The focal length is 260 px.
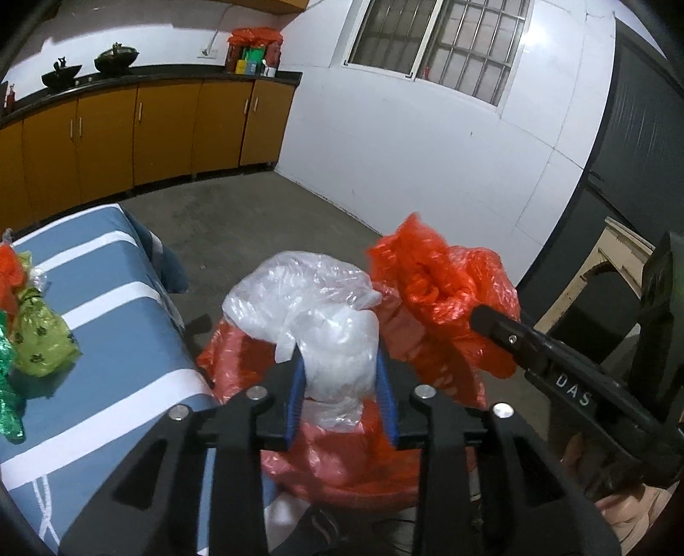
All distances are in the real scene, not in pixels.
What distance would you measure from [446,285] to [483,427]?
0.390ft

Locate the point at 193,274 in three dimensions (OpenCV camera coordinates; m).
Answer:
(-0.588, -0.023, 0.933)

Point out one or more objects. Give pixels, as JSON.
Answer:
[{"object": "green wrapper", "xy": [7, 402]}, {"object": "clear bag", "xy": [316, 317]}, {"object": "red bin", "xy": [342, 466]}]

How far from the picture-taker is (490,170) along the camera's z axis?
104.7 cm

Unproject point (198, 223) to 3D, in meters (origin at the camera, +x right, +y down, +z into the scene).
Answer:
(-0.735, -0.292, 1.193)

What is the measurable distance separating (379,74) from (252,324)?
1660mm

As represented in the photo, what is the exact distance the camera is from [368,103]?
4.335 feet

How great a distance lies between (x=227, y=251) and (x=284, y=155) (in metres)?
1.172

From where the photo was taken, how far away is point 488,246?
46.90 inches

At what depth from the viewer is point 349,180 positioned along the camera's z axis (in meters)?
1.614

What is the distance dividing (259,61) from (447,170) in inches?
64.29

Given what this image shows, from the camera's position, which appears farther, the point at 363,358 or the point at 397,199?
the point at 397,199

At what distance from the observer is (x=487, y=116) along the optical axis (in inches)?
37.21

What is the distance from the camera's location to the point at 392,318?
0.356m

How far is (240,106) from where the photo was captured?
4.555 ft

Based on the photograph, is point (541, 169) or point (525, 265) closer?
point (541, 169)

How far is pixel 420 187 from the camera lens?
1.327m

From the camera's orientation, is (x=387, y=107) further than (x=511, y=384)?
Yes
